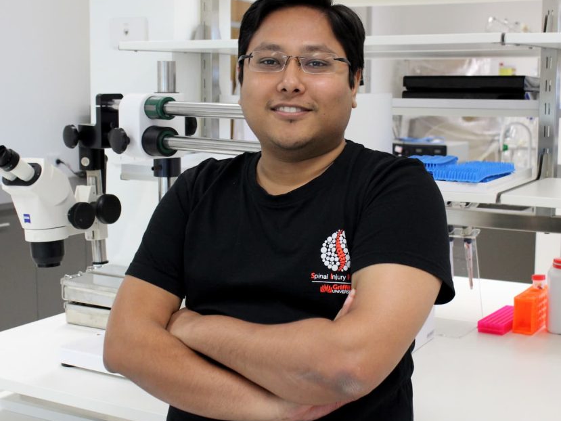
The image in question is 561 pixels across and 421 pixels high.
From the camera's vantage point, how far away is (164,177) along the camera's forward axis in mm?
1823

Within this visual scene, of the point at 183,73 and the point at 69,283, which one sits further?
the point at 183,73

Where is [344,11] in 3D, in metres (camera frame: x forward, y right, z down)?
(1.38, 0.12, -0.36)

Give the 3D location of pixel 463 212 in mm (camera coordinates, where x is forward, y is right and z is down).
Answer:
(2145, 523, 5)

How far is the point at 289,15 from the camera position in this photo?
4.51 ft

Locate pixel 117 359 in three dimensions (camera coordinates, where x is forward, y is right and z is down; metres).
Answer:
(1.34, -0.29, 0.26)

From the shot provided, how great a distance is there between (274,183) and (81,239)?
285 cm

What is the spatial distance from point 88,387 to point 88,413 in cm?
22

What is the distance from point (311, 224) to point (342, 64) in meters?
0.30

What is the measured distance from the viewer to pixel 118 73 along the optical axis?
2.62m

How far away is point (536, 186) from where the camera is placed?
1982 millimetres

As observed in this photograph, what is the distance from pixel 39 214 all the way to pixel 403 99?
4.05 feet

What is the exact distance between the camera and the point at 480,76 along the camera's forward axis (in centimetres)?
231

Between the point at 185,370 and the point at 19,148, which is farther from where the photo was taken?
the point at 19,148

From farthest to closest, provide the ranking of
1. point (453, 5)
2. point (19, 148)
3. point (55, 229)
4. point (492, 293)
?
point (453, 5) → point (19, 148) → point (492, 293) → point (55, 229)

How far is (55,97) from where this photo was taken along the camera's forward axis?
4680mm

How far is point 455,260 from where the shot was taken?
7.07ft

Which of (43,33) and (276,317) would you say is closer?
(276,317)

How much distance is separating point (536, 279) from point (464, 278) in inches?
19.8

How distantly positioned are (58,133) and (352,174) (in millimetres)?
3722

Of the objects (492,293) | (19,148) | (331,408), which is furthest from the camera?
(19,148)

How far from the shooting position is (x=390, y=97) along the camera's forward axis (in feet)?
5.60

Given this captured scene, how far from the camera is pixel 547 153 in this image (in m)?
2.17
